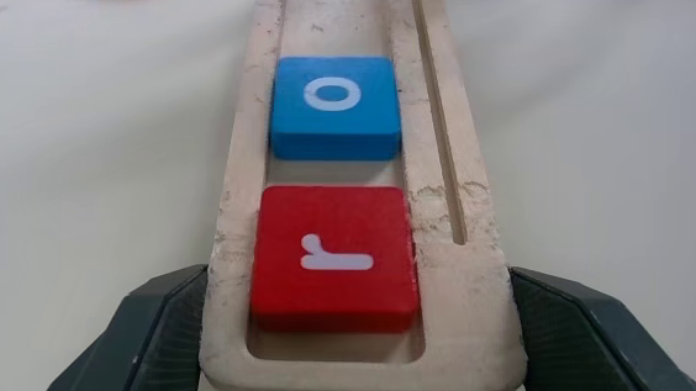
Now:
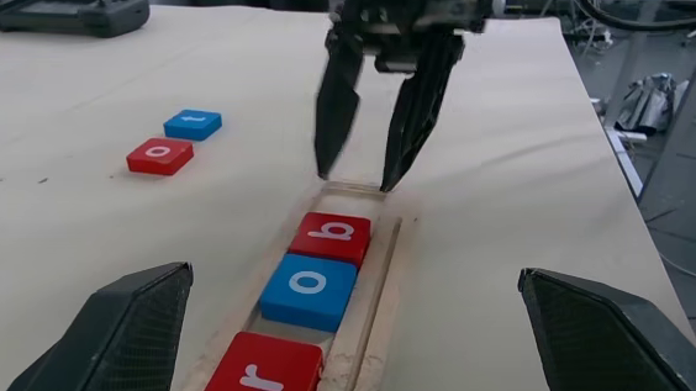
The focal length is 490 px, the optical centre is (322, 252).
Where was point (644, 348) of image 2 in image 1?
on the gripper
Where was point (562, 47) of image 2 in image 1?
out of view
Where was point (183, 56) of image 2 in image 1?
out of view
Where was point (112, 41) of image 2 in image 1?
out of view
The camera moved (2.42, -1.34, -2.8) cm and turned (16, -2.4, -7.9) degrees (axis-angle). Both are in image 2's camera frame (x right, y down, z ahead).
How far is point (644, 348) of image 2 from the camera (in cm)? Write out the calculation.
In image 1: it moves with the camera, so can't triangulate
Depth ≈ 6.6 cm
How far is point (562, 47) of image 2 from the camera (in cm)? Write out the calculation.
In image 1: out of view, so can't triangulate
Depth ≈ 54.1 cm
